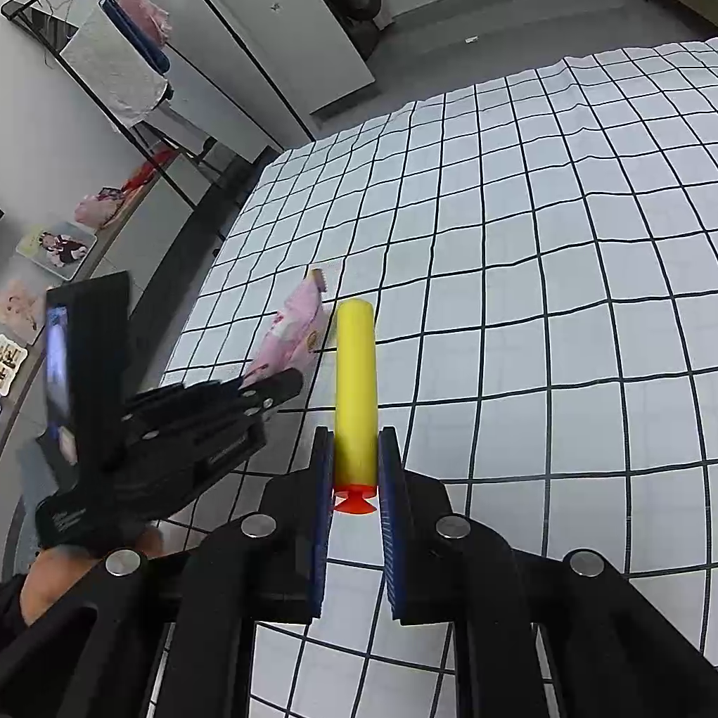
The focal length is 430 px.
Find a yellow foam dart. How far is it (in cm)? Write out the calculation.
Location: (354, 385)
Opposite edges: (334, 406), (377, 406)
Apparent span = 377 − 334 = 43 px
Real span ≈ 1.3 cm
Distance = focal length × real span ÷ apparent span = 430 × 1.3 ÷ 43 = 13.0 cm
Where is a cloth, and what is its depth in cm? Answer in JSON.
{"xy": [631, 321], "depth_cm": 19.7}
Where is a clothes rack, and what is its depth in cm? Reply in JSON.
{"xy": [79, 80], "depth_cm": 91.3}
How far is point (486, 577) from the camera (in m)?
0.06
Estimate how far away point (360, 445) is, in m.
0.12
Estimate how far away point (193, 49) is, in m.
1.43
